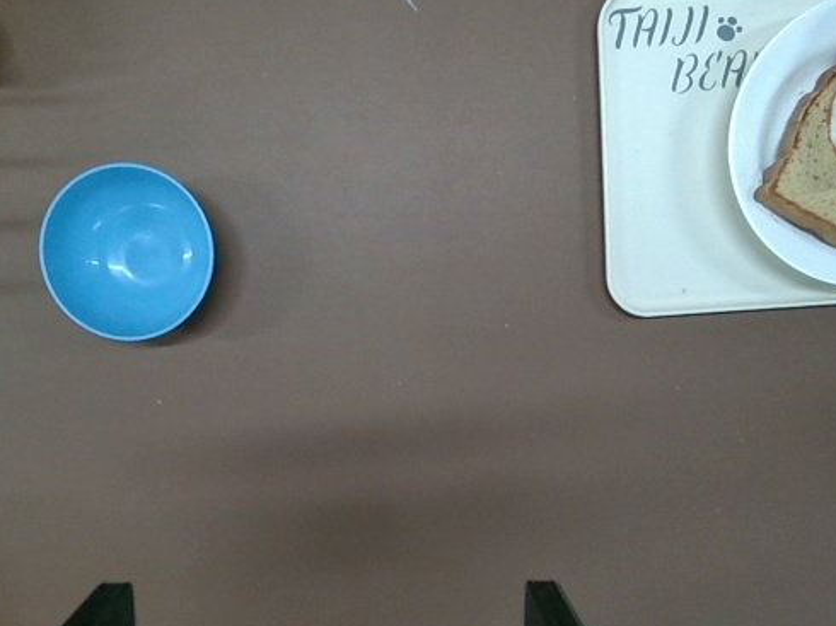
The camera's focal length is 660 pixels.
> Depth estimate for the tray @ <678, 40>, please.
Approx. 52.6 cm.
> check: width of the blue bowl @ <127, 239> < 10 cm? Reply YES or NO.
NO.
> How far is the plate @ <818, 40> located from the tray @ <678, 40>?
Approx. 10.4 cm.
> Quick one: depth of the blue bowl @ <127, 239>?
Approx. 53.6 cm.
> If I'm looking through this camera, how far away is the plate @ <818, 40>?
Approx. 51.1 cm.
